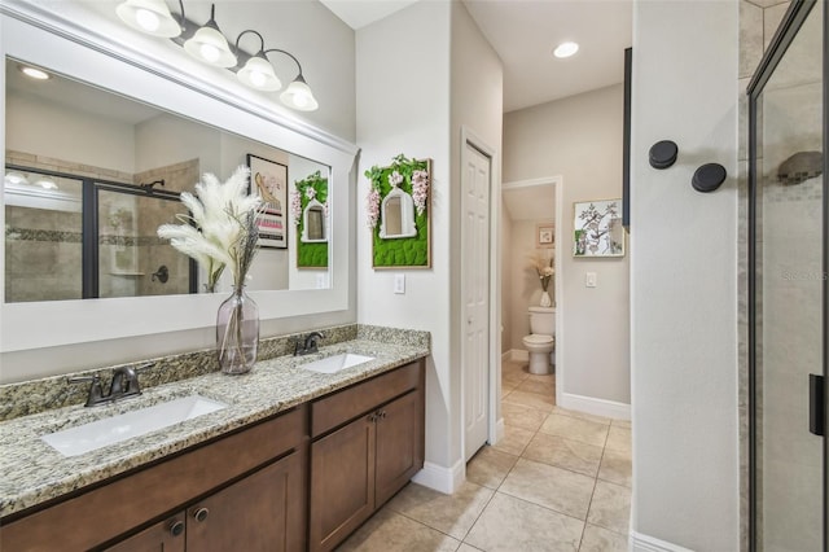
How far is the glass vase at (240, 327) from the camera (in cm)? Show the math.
Endpoints: (240, 290), (234, 375)
Real span ≈ 37.2 cm
Span in the image = sqrt((240 - 234)^2 + (375 - 290)^2) = 85 px
Focal length ≈ 360 px
Depth = focal length * real span / span in the image = 360 * 37.2 / 85 = 157.6 cm
